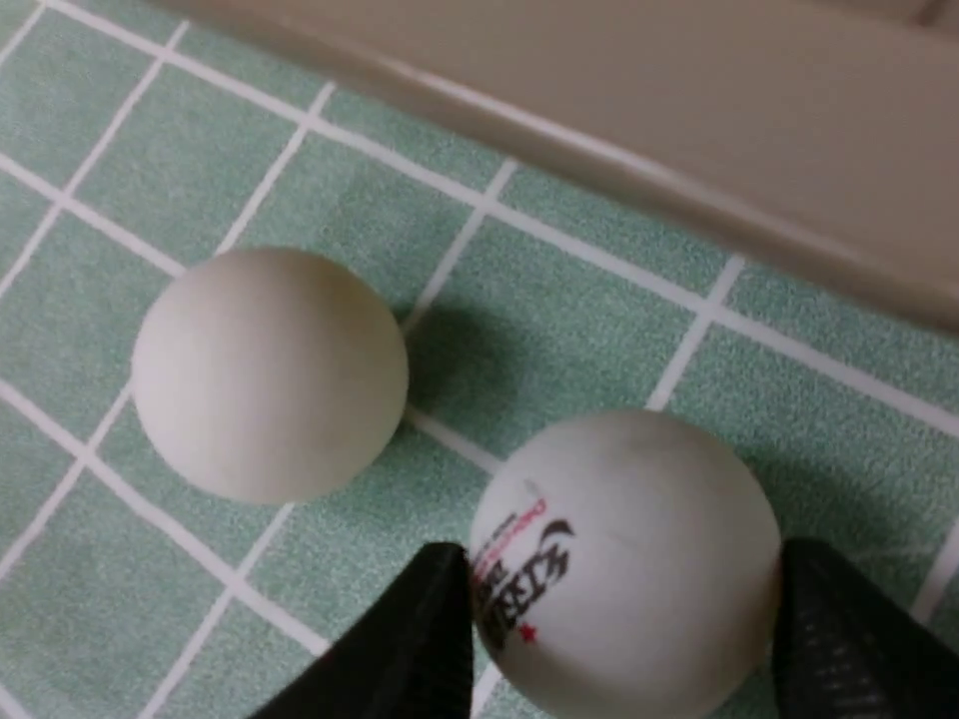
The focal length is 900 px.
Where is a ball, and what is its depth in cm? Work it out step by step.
Pixel: (624, 527)
Edges: (472, 564), (779, 564)
Size in pixels = 779 - 472 = 307 px
True size ≈ 3.6 cm
Depth = focal length × true size / size in pixels = 900 × 3.6 / 307 = 10.6 cm
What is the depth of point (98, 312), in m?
0.185
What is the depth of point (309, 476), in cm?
13.4
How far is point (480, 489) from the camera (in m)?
0.146
